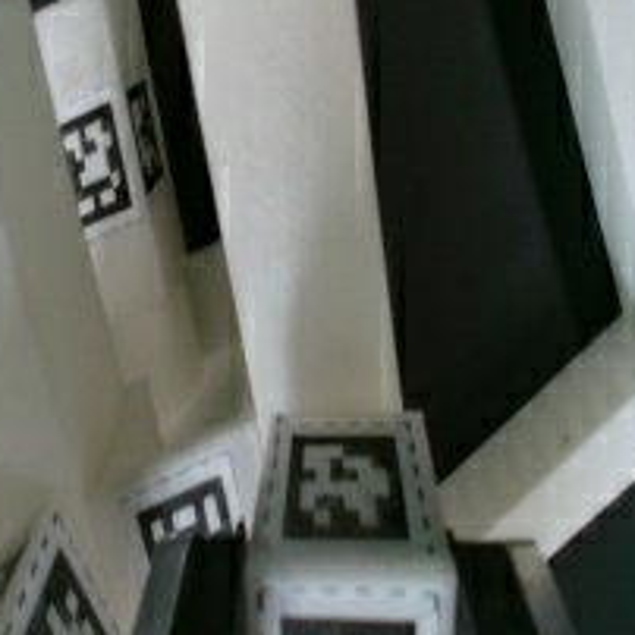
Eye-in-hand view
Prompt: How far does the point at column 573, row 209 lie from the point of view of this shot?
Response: Roughly 20 centimetres.

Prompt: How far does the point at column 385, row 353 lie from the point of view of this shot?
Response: Roughly 10 centimetres.

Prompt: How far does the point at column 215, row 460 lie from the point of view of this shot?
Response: Roughly 11 centimetres.

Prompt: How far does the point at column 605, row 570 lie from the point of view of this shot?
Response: Roughly 24 centimetres.

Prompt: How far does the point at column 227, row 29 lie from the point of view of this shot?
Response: Roughly 9 centimetres.

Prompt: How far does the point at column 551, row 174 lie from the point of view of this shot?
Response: Roughly 20 centimetres.

